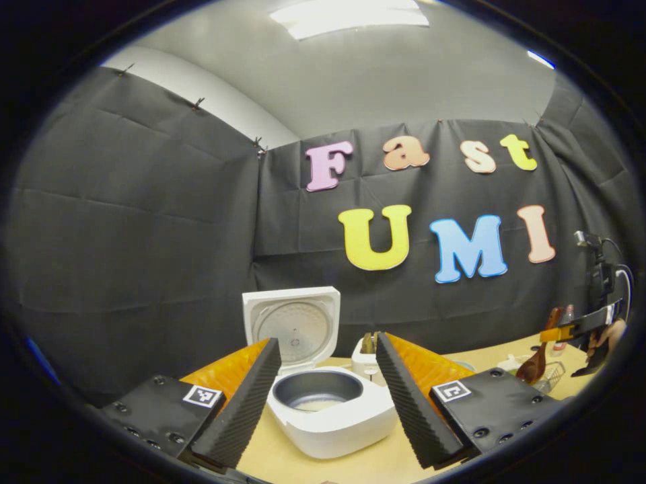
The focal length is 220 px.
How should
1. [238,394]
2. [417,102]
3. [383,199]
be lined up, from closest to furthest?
[238,394] < [383,199] < [417,102]

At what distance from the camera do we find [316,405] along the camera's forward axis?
42.5cm

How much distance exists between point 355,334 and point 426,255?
1.722 ft

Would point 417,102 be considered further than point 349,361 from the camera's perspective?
Yes

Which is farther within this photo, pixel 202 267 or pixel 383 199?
pixel 383 199

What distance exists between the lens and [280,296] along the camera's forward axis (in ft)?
1.519

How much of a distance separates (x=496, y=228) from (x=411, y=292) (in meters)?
0.533

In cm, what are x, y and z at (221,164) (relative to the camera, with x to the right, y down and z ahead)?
(-57.4, -50.1, 104.3)

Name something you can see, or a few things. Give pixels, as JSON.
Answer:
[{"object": "wire chopstick holder", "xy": [552, 376]}, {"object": "white rice cooker", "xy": [328, 410]}]

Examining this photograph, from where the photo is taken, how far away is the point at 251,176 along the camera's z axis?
1.282 meters

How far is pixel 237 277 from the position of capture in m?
1.046

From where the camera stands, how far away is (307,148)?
4.178ft

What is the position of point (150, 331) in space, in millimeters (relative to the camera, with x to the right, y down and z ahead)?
(-649, 378, 543)

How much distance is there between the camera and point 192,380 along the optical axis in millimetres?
70

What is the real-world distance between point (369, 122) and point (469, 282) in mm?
2757

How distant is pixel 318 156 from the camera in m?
1.221

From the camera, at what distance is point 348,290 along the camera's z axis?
96.8cm

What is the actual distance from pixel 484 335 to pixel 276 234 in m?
1.207
